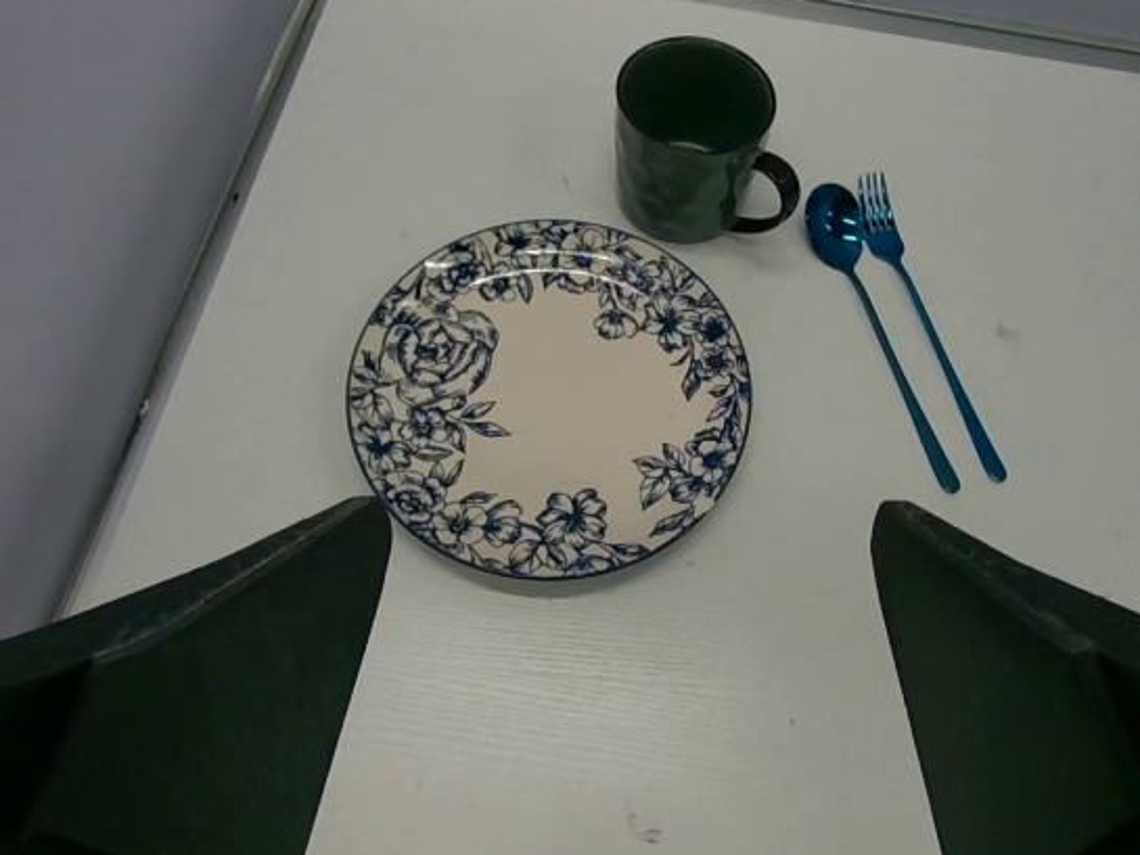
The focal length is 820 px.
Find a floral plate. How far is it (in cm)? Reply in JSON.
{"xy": [546, 400], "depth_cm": 45.5}
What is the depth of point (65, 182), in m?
0.405
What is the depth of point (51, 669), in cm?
7.1
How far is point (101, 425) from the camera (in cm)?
44.2
